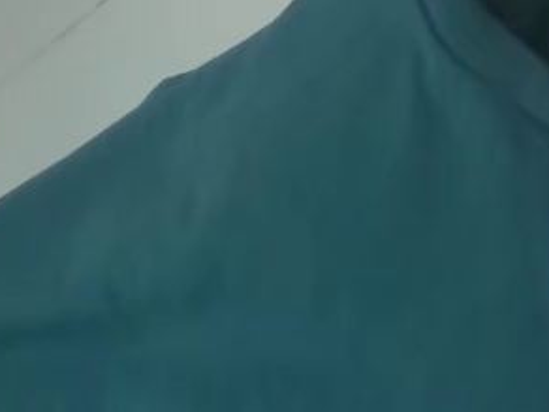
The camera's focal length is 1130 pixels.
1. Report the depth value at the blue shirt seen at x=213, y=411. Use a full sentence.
In camera coordinates, the blue shirt seen at x=213, y=411 has a depth of 0.329 m.
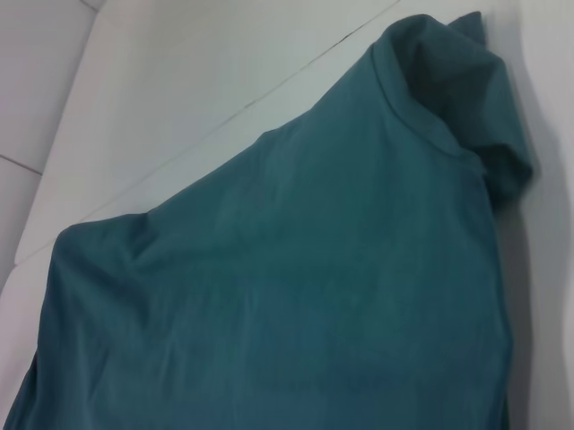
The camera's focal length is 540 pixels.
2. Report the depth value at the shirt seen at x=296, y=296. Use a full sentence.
In camera coordinates, the shirt seen at x=296, y=296 has a depth of 0.331 m.
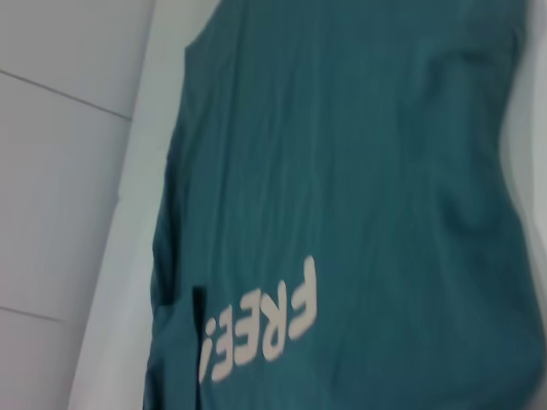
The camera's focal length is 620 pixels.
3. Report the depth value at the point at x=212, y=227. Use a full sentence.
In camera coordinates, the point at x=212, y=227 has a depth of 0.586 m.
